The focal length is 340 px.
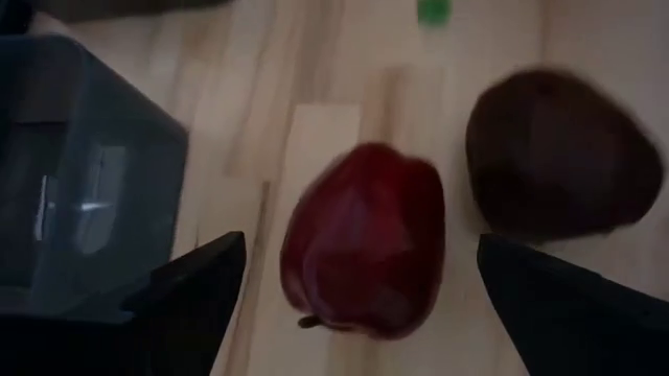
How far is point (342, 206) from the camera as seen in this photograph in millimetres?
131

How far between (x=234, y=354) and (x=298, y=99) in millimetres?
157

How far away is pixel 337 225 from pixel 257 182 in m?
0.10

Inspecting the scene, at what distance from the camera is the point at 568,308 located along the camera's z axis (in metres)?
0.07

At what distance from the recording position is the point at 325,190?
0.456ft

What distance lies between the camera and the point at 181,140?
0.22 metres

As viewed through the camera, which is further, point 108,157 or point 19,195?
point 19,195

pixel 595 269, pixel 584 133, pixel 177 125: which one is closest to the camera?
pixel 584 133

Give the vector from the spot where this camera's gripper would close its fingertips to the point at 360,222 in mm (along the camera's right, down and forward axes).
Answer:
(-1, -7, 19)

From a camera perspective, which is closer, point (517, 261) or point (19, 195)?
point (517, 261)

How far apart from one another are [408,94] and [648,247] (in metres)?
0.14

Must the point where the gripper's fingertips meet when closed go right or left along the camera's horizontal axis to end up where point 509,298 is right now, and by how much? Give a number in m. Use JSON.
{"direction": "right", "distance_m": 0.037}

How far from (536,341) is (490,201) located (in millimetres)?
74

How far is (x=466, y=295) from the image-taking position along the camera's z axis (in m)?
0.17

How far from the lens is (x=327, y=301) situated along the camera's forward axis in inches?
5.03

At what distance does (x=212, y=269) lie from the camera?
0.273 ft

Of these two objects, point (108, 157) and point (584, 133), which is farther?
point (108, 157)

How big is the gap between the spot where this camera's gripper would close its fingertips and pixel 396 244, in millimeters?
22

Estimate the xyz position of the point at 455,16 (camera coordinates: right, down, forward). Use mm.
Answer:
(71, -105, 202)

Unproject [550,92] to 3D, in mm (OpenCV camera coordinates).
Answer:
(84, -39, 133)

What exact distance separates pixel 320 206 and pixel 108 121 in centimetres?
11.8

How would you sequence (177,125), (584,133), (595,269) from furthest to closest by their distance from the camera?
1. (177,125)
2. (595,269)
3. (584,133)

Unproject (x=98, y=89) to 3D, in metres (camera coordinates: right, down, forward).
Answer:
(-0.114, -0.049, 0.161)

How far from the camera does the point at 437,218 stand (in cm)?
14.6

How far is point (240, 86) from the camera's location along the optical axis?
227 millimetres

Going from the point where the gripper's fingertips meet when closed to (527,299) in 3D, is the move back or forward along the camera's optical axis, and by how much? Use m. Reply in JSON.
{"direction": "back", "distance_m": 0.025}

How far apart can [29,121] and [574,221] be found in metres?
0.35
